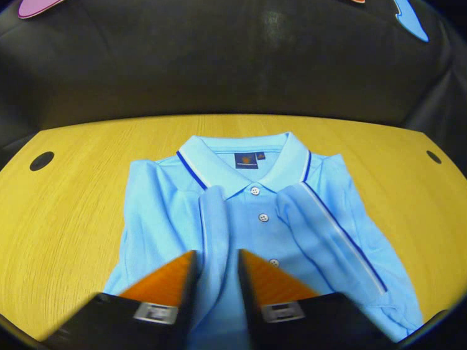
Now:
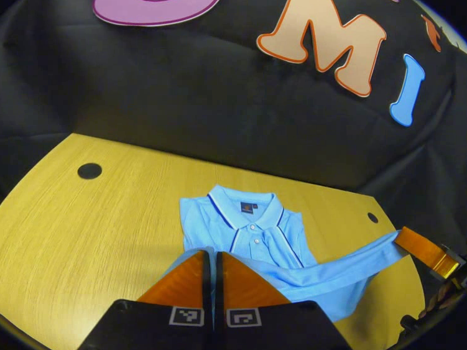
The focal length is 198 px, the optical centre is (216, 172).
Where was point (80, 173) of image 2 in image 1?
[32, 166]
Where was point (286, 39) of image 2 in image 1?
out of view
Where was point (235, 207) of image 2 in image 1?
[224, 162]
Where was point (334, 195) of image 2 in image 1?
[377, 133]
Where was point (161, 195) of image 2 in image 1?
[111, 167]
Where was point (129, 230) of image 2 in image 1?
[59, 223]
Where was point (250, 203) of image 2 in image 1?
[252, 153]
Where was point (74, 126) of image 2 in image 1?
[40, 123]
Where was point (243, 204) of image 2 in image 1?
[239, 156]
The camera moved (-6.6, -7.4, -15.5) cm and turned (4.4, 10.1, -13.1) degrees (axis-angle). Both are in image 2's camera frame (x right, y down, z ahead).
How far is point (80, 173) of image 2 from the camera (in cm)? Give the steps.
Same point in image 1: (32, 166)
Lens distortion: too large to triangulate
Depth ≈ 33.3 cm
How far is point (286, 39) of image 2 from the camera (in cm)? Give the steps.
Same point in image 1: out of view, so can't triangulate
Depth ≈ 27.0 cm
